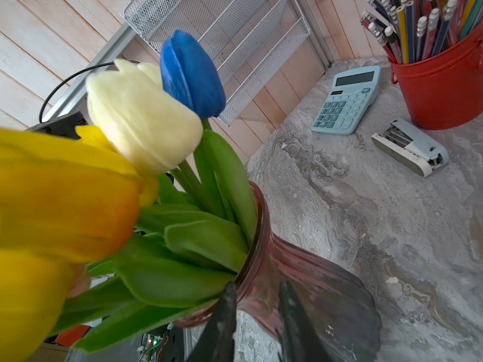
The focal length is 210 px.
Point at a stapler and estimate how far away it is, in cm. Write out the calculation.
Location: (403, 140)
Endpoints: (386, 130), (441, 166)
Size in the image = sqrt((441 - 386)**2 + (166 - 130)**2) = 66 px
Actual size ~ 9.4 cm
Depth = focal length * actual size / size in the image = 210 * 9.4 / 66 = 29.9 cm
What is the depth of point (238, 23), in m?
0.54
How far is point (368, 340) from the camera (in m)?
0.21
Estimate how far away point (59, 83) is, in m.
0.52
